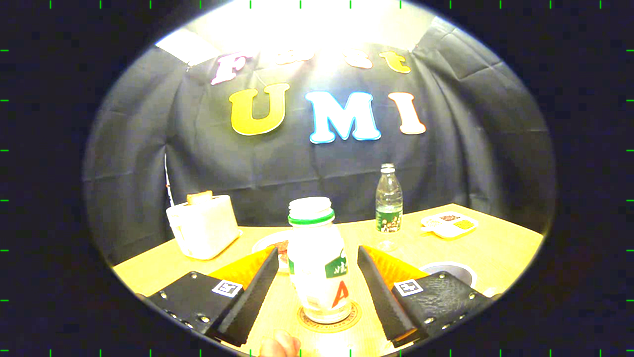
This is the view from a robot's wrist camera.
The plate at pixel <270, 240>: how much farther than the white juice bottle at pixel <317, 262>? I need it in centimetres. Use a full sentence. Measured from the camera, the plate at pixel <270, 240> sits behind the white juice bottle at pixel <317, 262> by 23.9 cm.
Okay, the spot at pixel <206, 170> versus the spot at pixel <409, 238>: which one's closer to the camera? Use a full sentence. Out of the spot at pixel <206, 170> and the spot at pixel <409, 238>, closest to the camera is the spot at pixel <409, 238>.
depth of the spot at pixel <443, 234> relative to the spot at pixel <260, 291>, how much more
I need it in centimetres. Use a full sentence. The extra depth of the spot at pixel <443, 234> over the spot at pixel <260, 291> is 22.3 cm.
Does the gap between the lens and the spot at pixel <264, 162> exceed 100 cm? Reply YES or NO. NO
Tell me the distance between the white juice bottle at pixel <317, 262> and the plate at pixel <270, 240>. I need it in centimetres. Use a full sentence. The segment joining the white juice bottle at pixel <317, 262> and the plate at pixel <270, 240> has a length of 27.8 cm.
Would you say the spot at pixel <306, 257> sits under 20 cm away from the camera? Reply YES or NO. YES
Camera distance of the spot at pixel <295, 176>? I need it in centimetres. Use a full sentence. Measured from the camera, the spot at pixel <295, 176> is 71.1 cm away.
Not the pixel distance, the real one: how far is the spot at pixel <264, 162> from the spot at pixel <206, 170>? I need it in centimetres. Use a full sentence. The estimated distance from the spot at pixel <206, 170> to the spot at pixel <264, 162> is 31.8 cm.
